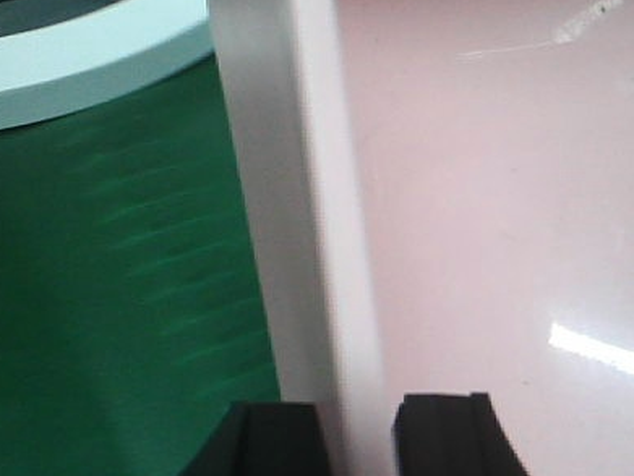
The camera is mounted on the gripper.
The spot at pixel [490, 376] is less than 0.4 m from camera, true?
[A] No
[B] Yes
B
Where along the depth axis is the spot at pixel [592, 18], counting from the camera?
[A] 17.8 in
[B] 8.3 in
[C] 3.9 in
B
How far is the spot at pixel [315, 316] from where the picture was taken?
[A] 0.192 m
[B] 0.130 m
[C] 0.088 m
B
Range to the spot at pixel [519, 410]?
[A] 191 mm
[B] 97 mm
A
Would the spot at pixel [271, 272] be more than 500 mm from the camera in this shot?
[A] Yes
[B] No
B
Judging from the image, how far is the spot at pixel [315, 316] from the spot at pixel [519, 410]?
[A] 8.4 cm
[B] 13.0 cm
A
